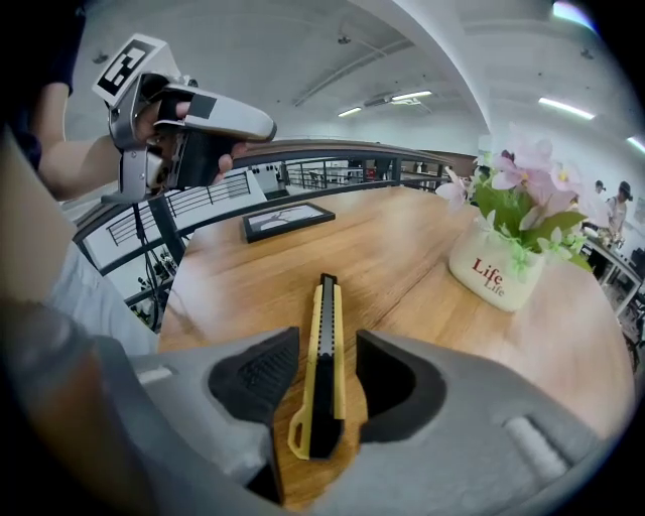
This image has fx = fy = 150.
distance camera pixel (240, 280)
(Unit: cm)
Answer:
19.4 cm.
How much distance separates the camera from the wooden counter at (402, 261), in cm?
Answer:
21.2 cm.
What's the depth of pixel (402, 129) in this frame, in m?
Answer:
3.873 m.
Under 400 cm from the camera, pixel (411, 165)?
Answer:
Yes.
